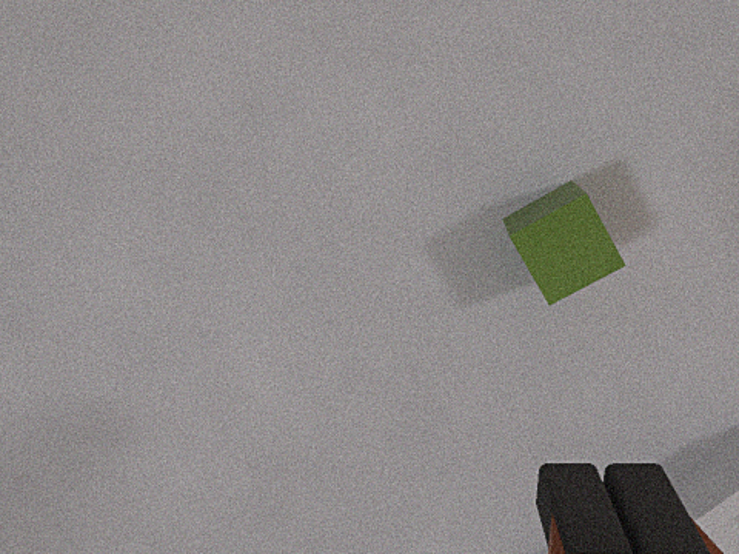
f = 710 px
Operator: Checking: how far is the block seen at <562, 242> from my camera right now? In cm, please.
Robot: Close to 20.4cm.
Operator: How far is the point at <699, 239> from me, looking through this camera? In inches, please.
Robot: Depth: 8.8in.
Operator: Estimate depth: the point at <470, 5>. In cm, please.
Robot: Depth: 21.1cm.
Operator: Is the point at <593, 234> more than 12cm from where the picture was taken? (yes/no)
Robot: yes
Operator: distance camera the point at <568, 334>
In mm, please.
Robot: 237mm or so.
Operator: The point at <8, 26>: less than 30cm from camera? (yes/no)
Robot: yes
